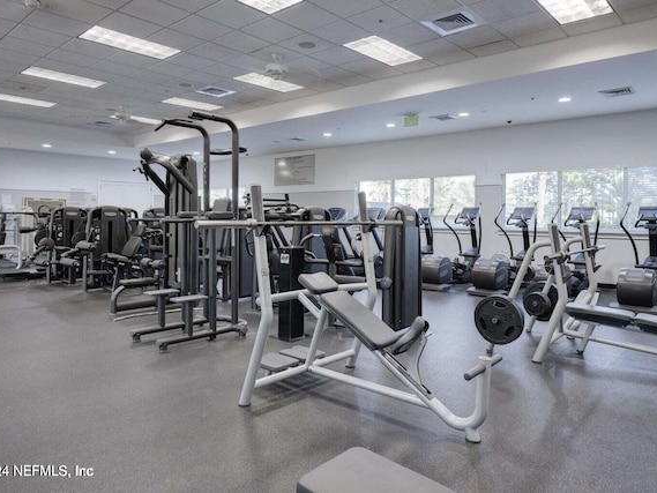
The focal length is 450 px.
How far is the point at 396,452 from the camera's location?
2340mm

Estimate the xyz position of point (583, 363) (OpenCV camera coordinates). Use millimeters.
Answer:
(2200, 1005, 3856)

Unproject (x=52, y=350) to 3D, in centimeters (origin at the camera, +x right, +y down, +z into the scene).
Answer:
(-251, 95, 416)

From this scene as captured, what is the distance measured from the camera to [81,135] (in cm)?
1189

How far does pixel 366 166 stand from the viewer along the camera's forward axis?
11.3 m

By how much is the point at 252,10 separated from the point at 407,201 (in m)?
6.63

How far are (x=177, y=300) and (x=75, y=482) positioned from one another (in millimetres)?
2227

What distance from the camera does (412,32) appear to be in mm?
5557

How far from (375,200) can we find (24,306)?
7670 mm

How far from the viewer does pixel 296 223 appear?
9.98ft

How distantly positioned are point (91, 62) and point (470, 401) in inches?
282

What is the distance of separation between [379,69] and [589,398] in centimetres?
546

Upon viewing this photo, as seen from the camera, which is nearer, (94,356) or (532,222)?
(94,356)

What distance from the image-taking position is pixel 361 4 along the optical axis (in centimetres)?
485

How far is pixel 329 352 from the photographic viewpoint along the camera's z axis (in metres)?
4.13

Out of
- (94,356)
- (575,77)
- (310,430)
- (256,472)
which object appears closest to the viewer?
(256,472)

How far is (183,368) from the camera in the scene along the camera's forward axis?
3.69m

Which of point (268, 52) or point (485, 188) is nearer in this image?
point (268, 52)

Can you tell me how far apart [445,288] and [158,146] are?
8.34 metres

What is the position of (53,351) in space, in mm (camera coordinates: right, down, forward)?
(-2484, 950, 4129)

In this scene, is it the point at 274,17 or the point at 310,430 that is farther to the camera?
the point at 274,17

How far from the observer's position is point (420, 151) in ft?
34.1

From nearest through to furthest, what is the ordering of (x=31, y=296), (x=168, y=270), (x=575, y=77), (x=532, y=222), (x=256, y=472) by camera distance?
(x=256, y=472), (x=168, y=270), (x=575, y=77), (x=31, y=296), (x=532, y=222)
